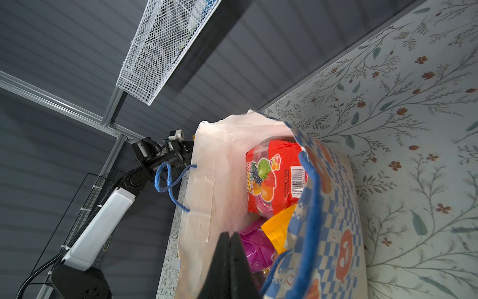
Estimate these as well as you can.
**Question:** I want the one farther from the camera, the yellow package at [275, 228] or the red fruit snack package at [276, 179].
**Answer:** The red fruit snack package.

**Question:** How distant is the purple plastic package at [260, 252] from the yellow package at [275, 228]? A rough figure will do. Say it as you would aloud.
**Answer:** Sixty-five millimetres.

